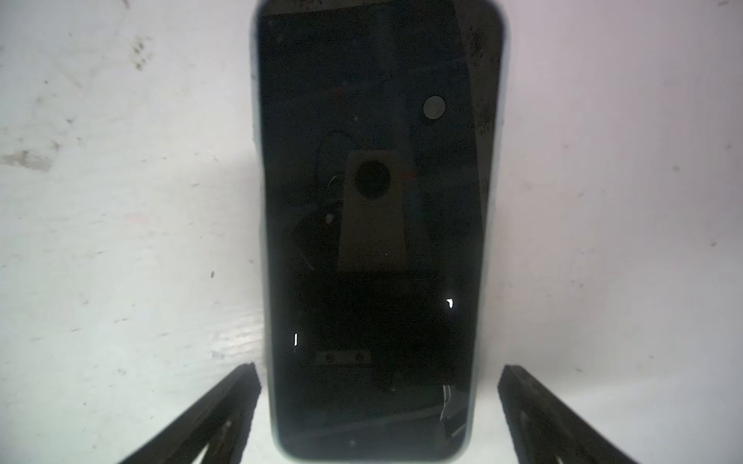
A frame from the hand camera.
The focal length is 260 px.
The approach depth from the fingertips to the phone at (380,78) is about 1.3 inches.
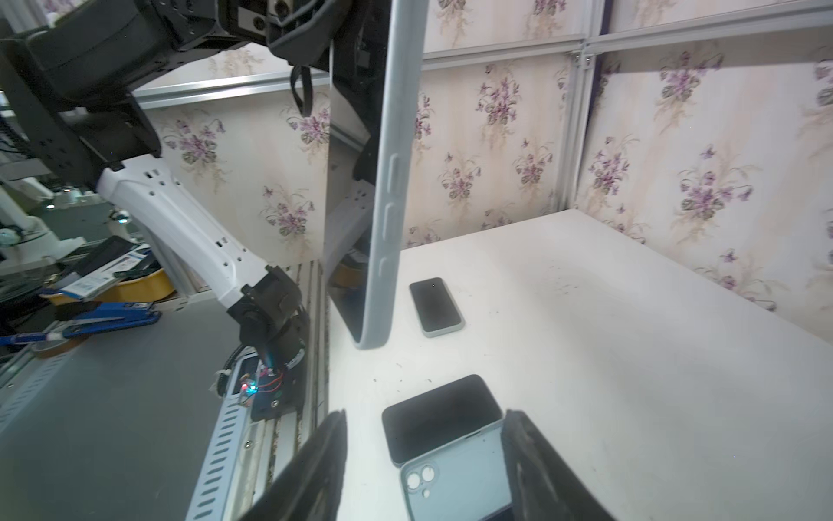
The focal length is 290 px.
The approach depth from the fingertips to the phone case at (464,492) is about 4.3 inches.
